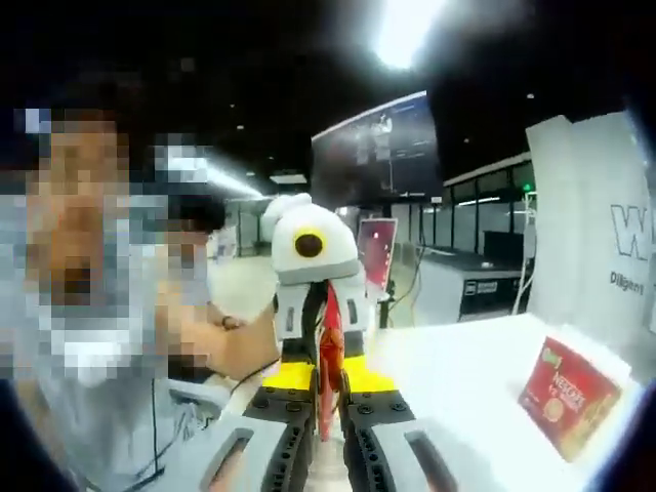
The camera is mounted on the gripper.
Q: Is the sachet at (329, 361) more remote from the camera than point (323, 139)?
A: no
Q: Distance of point (339, 192) from the lens? In centimetres, please.
A: Looks like 79.4 centimeters.
Q: Farther one, the table at (461, 379) or point (254, 134)?
A: Farther: point (254, 134)
Q: How far back from the lens is point (469, 138)? In centimetres, please.
A: It's roughly 219.6 centimeters from the lens.
Q: Please estimate how far the sachet at (329, 361) lies from the table at (461, 379). In centimetres, please.
A: Close to 50.2 centimeters.
Q: So how far away from us is point (482, 387) in this picture? In centimetres, please.
A: It's 35.2 centimeters away.
Q: Tell me the distance between the camera and point (410, 146). In centimetres, please.
A: Its depth is about 52.2 centimeters.
